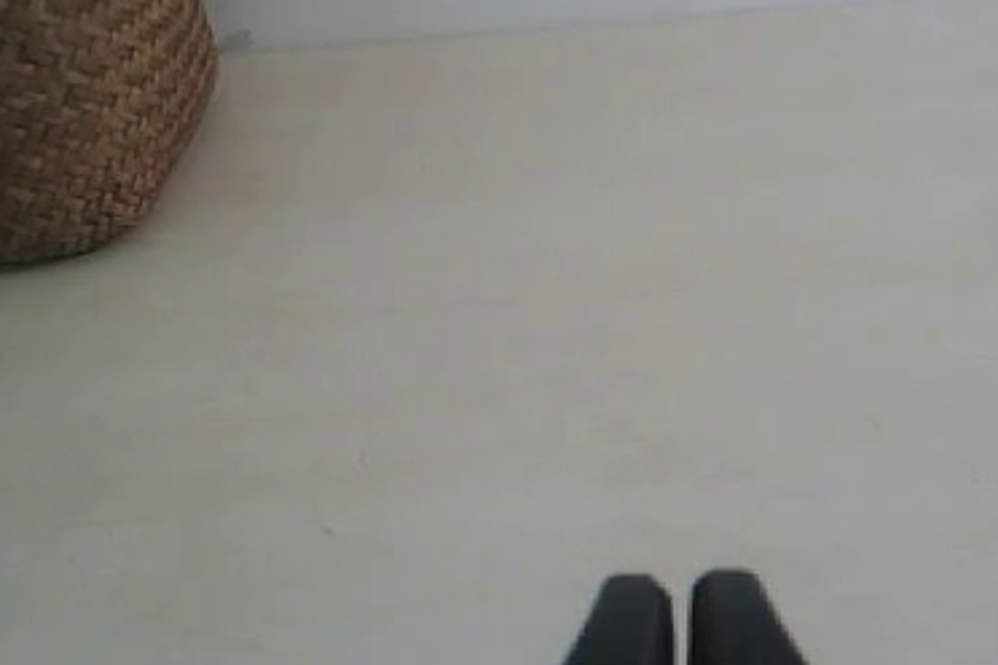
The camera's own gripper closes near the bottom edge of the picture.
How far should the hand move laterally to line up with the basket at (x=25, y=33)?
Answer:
22.9cm left
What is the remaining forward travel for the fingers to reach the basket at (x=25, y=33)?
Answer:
37.5cm
